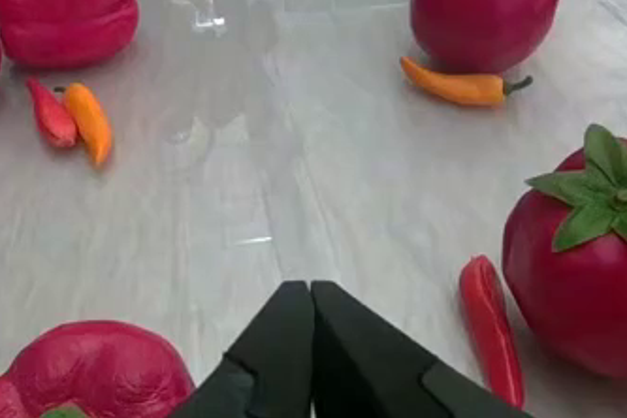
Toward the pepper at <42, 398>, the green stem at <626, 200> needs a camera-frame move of 14 centimetres left, 4 centimetres down and 5 centimetres back.
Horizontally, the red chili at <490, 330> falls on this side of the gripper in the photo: right
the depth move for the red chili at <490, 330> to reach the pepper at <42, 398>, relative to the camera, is closer
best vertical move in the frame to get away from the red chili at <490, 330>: up
